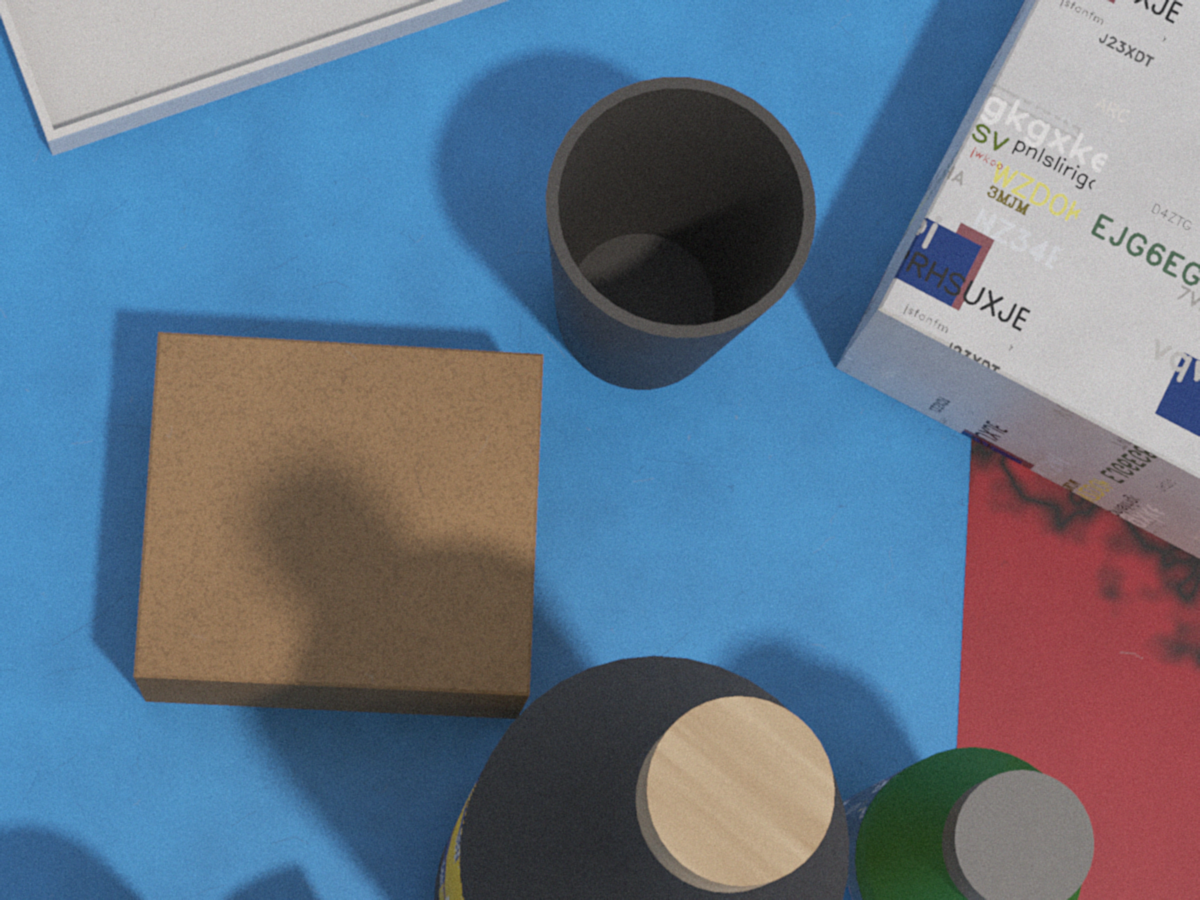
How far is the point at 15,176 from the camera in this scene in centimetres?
77.2

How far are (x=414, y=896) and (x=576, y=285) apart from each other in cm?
17.2

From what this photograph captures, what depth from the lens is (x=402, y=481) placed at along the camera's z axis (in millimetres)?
713

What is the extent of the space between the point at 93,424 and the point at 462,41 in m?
0.148

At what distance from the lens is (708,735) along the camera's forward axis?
1.487ft

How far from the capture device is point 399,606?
0.707 metres

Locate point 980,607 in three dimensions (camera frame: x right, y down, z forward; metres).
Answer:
(0.103, 0.043, 0.771)

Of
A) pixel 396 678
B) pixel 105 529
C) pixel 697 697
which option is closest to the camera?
pixel 697 697

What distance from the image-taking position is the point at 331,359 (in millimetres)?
718

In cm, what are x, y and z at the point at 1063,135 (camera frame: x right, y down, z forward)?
(11.9, -8.1, 73.5)

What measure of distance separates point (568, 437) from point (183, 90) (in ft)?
0.458

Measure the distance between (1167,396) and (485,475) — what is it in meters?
0.174

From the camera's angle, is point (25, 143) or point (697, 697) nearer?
point (697, 697)

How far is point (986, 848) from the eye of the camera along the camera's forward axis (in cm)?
60.2

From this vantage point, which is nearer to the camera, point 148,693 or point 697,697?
point 697,697

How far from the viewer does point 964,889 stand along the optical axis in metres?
0.608

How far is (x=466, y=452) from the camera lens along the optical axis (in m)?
0.717

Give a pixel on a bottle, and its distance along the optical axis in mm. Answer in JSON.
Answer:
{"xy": [967, 832], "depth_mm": 603}
